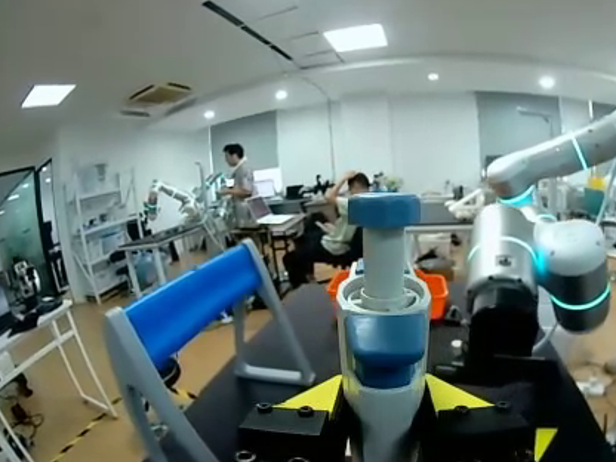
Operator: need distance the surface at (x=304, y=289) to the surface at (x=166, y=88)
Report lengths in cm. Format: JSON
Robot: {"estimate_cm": 376.5}
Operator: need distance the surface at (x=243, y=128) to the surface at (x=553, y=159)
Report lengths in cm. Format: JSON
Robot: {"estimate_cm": 625.4}
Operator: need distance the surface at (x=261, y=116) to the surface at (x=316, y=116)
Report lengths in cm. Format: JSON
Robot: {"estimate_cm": 115.1}
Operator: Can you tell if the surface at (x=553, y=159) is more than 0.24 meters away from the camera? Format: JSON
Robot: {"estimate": true}
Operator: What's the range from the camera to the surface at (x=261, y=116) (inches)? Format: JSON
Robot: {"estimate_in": 236.5}
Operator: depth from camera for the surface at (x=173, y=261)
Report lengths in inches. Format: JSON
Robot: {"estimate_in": 212.2}
